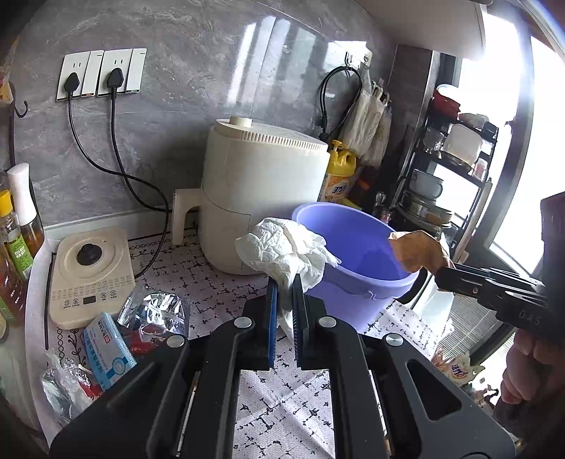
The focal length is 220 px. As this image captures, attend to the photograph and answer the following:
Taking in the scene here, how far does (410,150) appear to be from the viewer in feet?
2.261

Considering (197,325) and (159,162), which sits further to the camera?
(159,162)

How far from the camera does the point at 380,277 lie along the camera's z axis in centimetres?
33.8

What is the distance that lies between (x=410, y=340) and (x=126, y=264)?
53.6 cm

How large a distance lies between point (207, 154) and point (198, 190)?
2.72 inches

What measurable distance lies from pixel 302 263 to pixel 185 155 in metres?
0.402

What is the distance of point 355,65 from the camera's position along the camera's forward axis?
54.3 cm

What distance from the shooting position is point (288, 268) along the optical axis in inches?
4.55

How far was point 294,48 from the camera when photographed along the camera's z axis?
0.411 metres

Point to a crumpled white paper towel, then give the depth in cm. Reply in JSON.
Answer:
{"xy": [282, 250], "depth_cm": 12.2}

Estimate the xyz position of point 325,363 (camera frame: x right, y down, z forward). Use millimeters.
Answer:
(15, 49, 65)

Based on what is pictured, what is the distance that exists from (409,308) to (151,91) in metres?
0.699

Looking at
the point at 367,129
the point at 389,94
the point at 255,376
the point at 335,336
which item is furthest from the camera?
the point at 389,94

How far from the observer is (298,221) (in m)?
0.294

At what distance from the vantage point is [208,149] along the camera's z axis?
13.05 inches

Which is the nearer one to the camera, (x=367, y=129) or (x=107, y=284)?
(x=107, y=284)

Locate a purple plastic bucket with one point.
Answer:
[356, 268]

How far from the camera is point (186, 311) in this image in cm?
28.3

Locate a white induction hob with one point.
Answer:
[90, 275]

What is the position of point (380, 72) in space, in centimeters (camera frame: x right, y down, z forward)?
(38.7, -60.3, 63.0)
